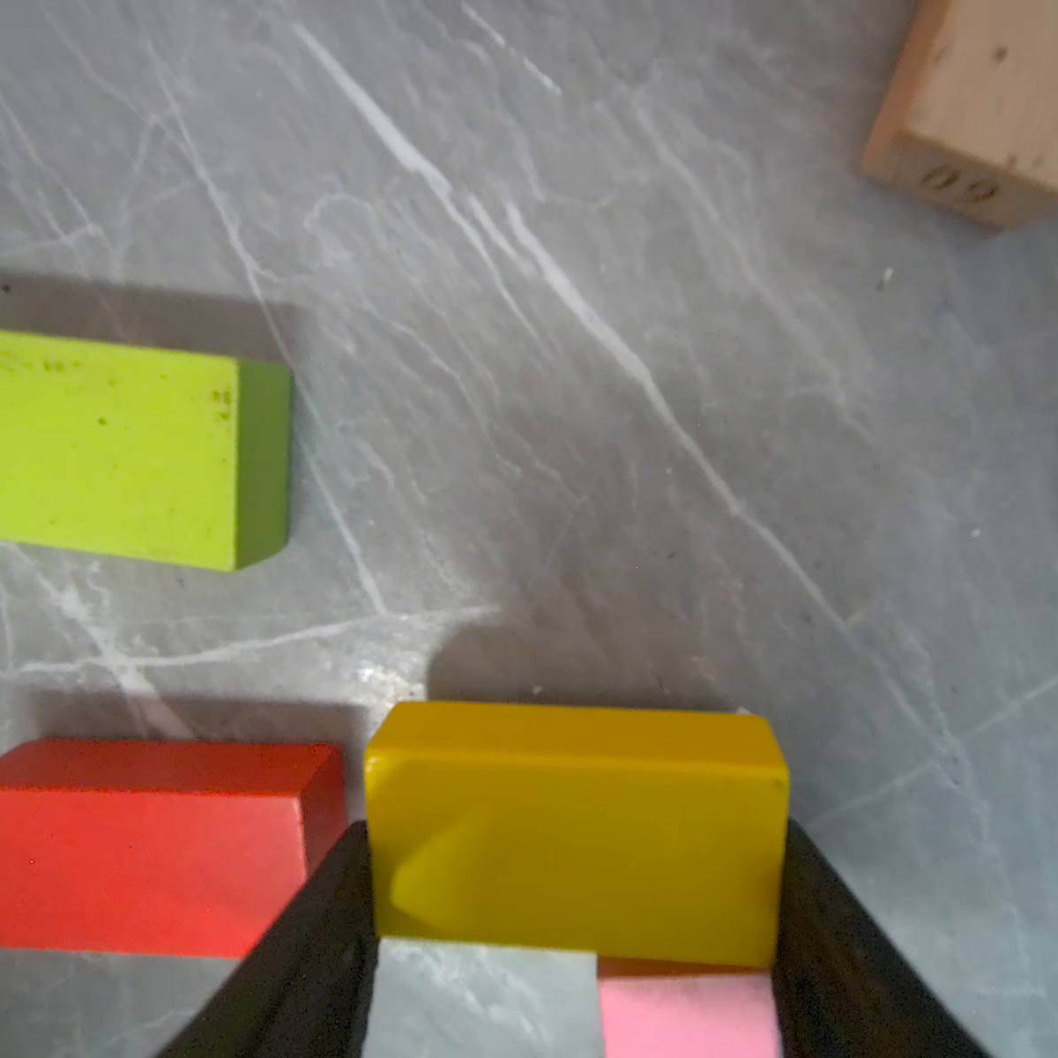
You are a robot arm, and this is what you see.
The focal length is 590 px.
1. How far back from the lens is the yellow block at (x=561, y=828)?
8.6 centimetres
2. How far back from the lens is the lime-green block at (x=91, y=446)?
8.9 centimetres
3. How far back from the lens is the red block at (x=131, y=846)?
9.9 centimetres
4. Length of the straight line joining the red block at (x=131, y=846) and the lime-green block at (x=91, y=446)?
6.3 centimetres
